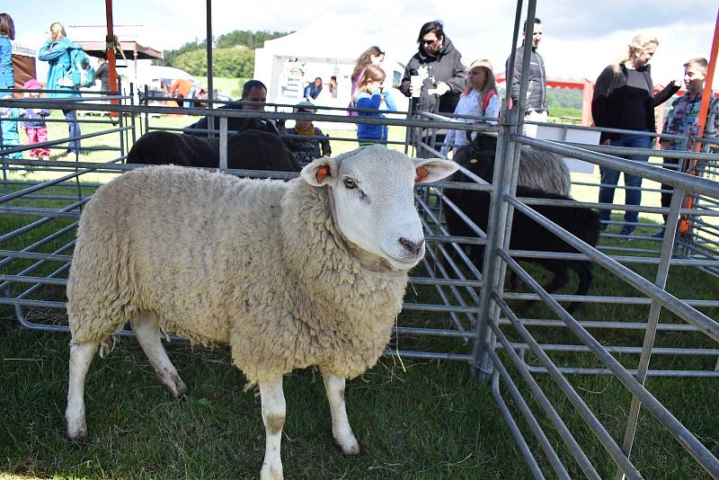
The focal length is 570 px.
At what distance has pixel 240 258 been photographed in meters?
2.34

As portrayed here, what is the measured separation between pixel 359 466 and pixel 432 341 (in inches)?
49.4

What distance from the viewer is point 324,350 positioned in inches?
91.5

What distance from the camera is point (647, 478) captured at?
2.41m

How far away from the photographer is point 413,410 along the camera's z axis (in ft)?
9.30

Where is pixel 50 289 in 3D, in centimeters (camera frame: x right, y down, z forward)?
(-217, 35, 398)

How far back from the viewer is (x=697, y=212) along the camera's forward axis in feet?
7.13

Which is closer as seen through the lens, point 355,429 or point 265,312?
point 265,312

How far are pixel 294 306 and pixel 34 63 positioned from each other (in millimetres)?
15093

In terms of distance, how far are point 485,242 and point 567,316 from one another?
3.04 ft

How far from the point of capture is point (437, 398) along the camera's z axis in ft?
9.68

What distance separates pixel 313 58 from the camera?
19234mm

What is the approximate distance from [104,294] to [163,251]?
13.7 inches

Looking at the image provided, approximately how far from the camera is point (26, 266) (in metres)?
4.15

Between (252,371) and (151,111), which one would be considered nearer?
(252,371)

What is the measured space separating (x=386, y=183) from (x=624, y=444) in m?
1.12

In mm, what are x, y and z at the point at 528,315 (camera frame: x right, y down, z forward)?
(1225, 543, 4102)

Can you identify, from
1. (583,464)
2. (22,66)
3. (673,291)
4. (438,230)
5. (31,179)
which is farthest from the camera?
(22,66)

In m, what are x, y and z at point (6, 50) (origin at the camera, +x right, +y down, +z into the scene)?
(-4.44, -2.38, 7.14)

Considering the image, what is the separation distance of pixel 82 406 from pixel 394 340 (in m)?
1.75

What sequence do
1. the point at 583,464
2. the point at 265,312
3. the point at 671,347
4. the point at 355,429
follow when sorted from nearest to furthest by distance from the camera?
1. the point at 583,464
2. the point at 265,312
3. the point at 355,429
4. the point at 671,347

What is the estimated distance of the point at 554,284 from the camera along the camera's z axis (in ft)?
13.9

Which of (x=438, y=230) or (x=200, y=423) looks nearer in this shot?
(x=200, y=423)
